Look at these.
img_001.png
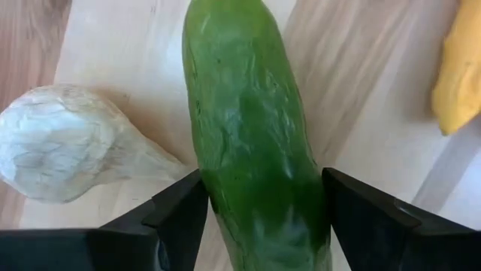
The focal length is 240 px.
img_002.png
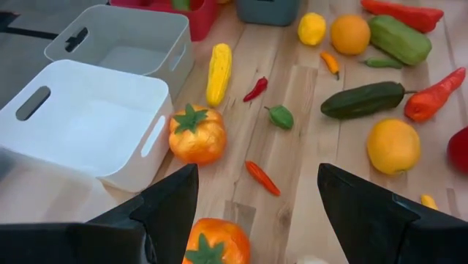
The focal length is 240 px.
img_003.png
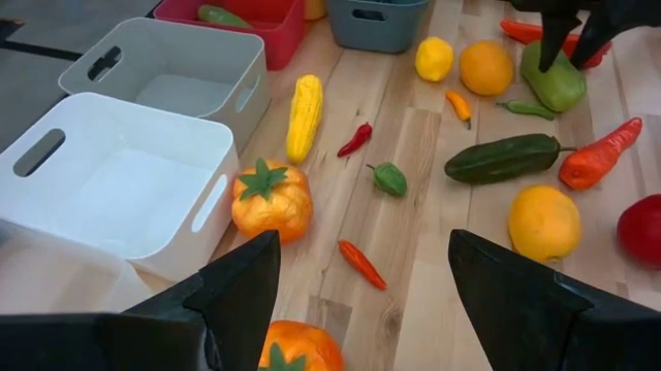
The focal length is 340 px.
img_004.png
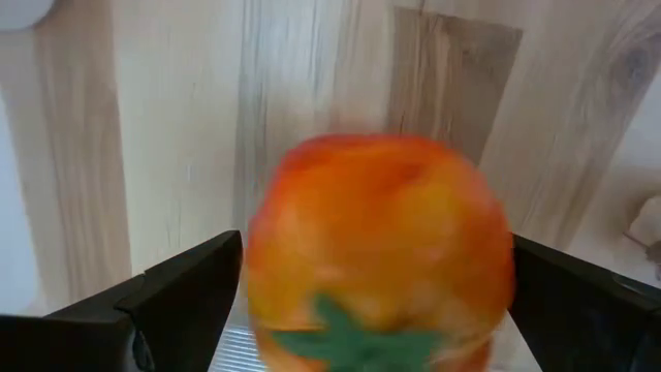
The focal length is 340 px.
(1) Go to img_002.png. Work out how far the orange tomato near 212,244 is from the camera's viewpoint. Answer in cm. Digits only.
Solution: 21.7
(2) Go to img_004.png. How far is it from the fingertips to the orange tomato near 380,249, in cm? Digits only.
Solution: 3.7
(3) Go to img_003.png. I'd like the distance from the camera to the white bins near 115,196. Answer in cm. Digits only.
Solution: 36.2
